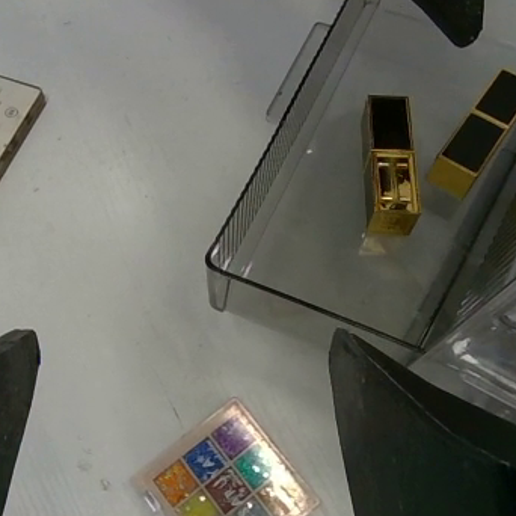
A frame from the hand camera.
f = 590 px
the colourful palette located at 225,491 depth along approach from the jaw tips:
2.8 cm
lateral correction for the colourful palette located at 225,491:
Right by 1.6 cm
